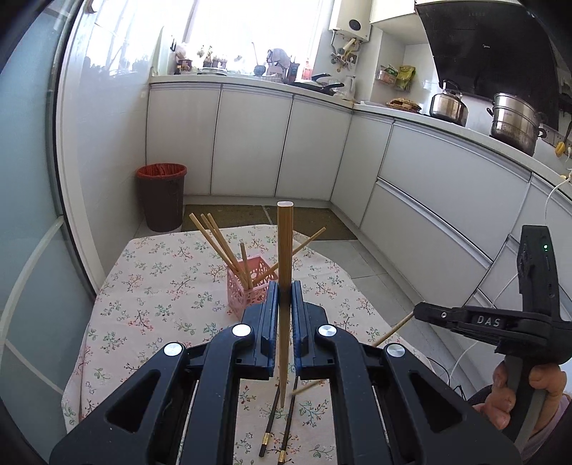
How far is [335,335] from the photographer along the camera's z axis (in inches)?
2.79

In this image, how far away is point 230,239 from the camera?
0.59 meters

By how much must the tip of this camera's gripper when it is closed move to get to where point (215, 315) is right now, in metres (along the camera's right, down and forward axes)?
(-0.135, 0.121, 0.258)

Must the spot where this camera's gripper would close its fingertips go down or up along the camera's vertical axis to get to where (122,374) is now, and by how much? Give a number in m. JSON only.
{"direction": "down", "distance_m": 0.191}

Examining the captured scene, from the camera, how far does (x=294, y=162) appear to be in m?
1.30

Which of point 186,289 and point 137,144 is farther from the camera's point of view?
point 137,144

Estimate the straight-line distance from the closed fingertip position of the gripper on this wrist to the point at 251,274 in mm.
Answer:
305

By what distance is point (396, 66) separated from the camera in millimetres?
1258

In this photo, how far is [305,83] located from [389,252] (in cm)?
114.0

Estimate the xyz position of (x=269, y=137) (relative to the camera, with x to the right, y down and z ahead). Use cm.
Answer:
(-9.6, -54.8, 116.9)

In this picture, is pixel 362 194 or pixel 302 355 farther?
pixel 362 194

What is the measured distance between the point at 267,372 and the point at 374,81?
6.166ft

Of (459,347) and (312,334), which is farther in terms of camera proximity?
(459,347)

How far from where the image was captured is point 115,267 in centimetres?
40.9

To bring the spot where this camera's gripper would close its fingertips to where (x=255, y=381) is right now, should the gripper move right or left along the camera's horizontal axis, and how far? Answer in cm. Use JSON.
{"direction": "left", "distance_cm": 4.9}

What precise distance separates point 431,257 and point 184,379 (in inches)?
37.01

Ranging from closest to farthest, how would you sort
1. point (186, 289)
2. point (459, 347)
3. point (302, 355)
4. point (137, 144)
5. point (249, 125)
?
point (302, 355) < point (186, 289) < point (459, 347) < point (137, 144) < point (249, 125)

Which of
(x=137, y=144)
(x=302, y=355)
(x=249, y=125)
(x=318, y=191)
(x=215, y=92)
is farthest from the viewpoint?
(x=318, y=191)

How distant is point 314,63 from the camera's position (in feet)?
4.65

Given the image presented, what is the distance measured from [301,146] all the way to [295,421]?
1297mm

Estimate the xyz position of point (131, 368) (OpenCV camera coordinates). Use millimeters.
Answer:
(-252, 219, 241)

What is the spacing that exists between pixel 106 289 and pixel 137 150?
80.8 centimetres

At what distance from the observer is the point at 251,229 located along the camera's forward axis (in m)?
0.65

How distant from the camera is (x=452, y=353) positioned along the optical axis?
0.60 meters

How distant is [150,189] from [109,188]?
257 mm

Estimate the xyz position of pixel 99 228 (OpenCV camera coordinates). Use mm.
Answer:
(-625, -18, 540)

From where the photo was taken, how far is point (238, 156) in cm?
118.2
